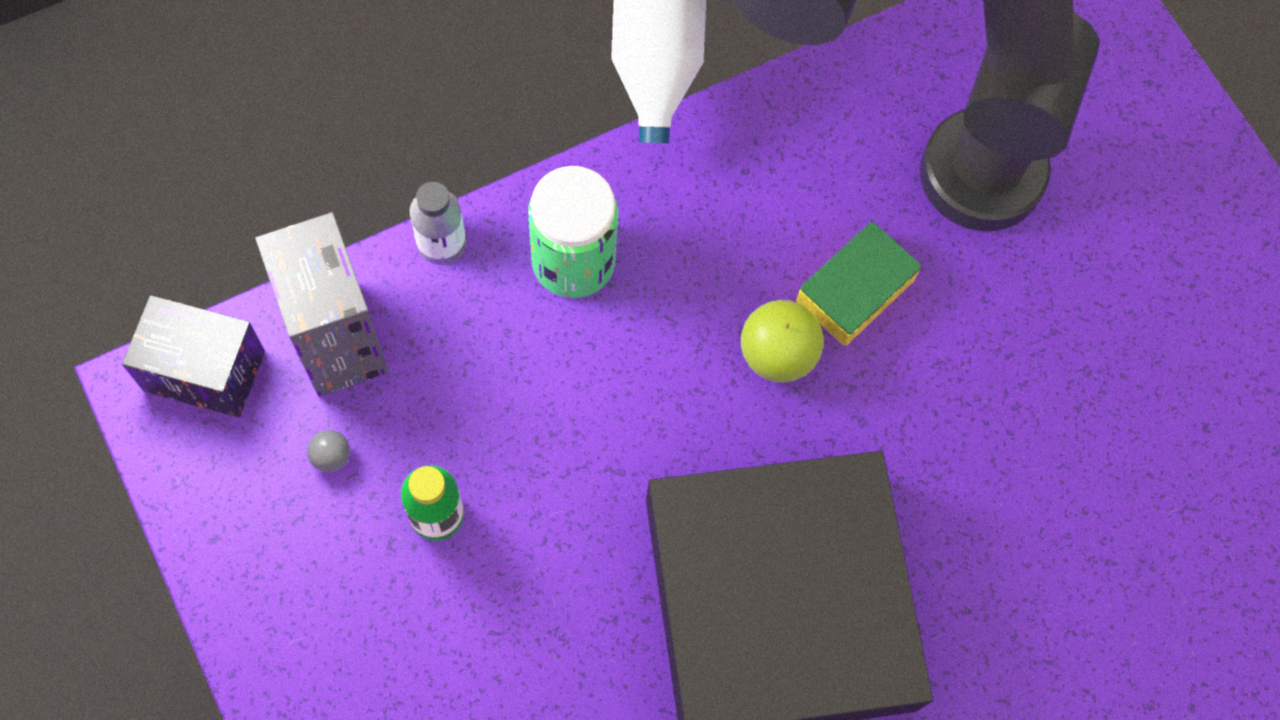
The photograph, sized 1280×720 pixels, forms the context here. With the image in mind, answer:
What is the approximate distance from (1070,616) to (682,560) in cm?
37.1

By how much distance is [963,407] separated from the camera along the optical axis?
151.1 centimetres

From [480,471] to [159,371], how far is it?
0.30 m

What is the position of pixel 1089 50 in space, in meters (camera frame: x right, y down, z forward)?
(0.401, -0.276, 1.398)

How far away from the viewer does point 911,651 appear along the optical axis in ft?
4.44

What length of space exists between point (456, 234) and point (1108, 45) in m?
0.72

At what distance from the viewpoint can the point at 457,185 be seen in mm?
2476

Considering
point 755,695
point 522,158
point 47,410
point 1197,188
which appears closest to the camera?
point 755,695

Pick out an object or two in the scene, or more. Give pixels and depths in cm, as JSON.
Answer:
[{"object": "jar", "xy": [573, 231], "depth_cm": 141.1}]

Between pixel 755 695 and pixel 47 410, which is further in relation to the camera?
pixel 47 410

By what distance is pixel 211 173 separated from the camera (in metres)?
2.47

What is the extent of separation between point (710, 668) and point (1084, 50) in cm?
63.5

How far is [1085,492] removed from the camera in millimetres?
1486

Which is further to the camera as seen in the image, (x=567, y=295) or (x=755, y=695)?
(x=567, y=295)

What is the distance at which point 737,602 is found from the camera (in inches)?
53.65

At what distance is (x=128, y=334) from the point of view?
7.775ft

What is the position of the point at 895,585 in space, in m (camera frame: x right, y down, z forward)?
(0.224, 0.197, 1.373)

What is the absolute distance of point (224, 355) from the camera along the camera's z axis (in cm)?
141.8
